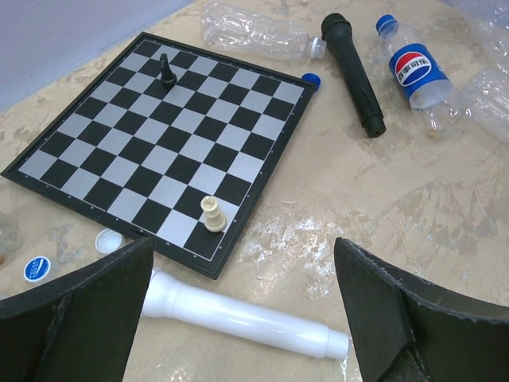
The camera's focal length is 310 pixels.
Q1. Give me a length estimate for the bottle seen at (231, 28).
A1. 22.0 cm

